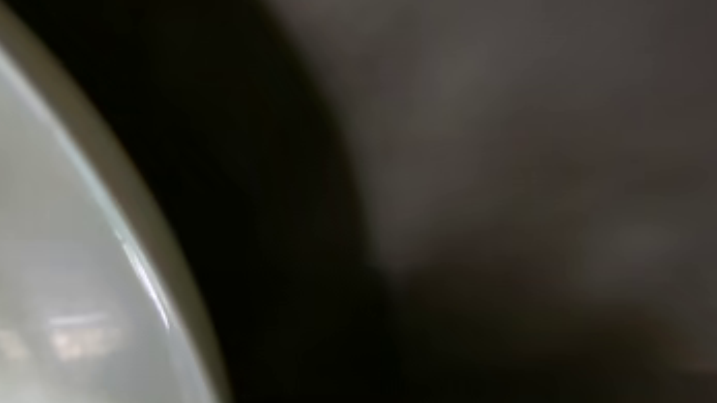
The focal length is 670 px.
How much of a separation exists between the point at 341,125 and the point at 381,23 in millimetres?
12

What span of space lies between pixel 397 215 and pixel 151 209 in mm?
36

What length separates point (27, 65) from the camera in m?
0.09

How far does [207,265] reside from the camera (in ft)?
0.30

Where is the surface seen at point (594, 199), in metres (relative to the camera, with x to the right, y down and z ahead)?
(0.022, 0.000, 0.069)

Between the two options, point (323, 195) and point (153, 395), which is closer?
point (323, 195)

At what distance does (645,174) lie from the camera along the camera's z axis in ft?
0.22

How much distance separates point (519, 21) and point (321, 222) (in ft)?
0.10

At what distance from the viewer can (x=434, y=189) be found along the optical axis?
0.07 meters

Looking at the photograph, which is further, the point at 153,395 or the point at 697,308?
the point at 153,395

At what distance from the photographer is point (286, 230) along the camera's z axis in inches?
3.30

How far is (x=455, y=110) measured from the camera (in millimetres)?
71

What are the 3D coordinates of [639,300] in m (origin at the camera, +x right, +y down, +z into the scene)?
(0.027, 0.010, 0.071)

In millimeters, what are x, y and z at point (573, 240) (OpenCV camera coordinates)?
(21, 4, 71)

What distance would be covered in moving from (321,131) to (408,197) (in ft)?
0.04

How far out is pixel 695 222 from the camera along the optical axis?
0.07 metres

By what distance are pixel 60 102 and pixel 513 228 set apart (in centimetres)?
6.2

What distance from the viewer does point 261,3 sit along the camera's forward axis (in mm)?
75

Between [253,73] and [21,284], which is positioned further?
[21,284]

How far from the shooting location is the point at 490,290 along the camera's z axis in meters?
0.08

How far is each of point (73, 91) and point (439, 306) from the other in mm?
58
